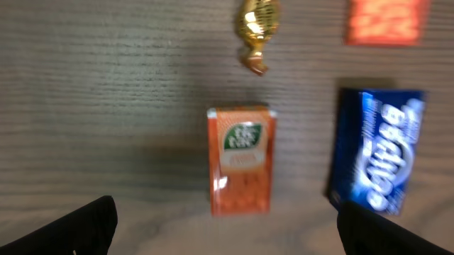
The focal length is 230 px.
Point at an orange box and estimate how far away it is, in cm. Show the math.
Location: (242, 126)
Opposite edges: (209, 161), (272, 159)
Span in pixels = √((272 − 209)² + (161 − 159)²) = 63 px
True span ≈ 3.5 cm
Depth = focal length × true span / span in pixels = 230 × 3.5 / 63 = 12.8 cm
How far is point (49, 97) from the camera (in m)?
0.125
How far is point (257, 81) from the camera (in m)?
0.136
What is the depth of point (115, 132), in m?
0.135
